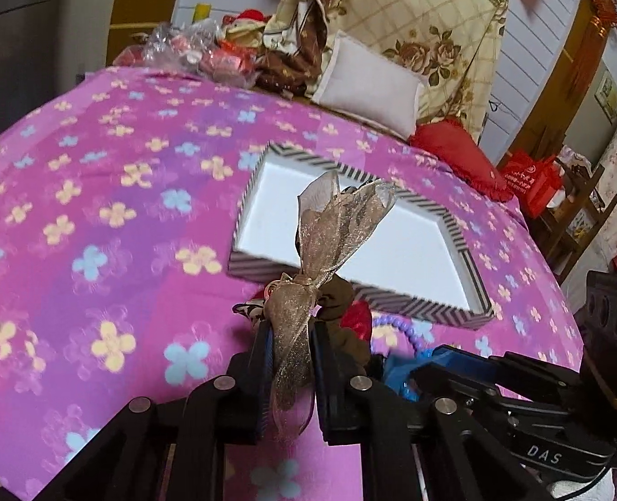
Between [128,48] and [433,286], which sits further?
[128,48]

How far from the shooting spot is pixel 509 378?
14.5cm

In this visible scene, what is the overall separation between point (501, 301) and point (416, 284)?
210mm

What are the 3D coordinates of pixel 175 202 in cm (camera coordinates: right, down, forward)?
(-15.1, -5.6, 29.0)

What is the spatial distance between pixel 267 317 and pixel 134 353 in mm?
135

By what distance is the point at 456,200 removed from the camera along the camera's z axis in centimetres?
60.9

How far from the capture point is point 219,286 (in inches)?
9.46

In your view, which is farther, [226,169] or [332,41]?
[332,41]

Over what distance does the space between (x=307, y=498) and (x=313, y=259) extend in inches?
6.86

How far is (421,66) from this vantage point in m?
0.907

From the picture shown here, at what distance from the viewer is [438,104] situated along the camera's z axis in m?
0.963

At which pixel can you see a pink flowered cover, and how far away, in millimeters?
(68, 226), 213 millimeters

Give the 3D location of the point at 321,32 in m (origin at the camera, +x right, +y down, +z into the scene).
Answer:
(0.059, -0.782, 0.769)

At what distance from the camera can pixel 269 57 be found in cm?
76.8

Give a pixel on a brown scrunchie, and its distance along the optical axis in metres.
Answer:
(329, 231), 0.121 metres

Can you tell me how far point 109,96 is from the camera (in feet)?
1.346

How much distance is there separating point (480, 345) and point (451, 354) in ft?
0.638

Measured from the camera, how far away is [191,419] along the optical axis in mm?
58

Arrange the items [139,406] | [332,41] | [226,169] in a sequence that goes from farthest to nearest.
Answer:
[332,41] > [226,169] > [139,406]
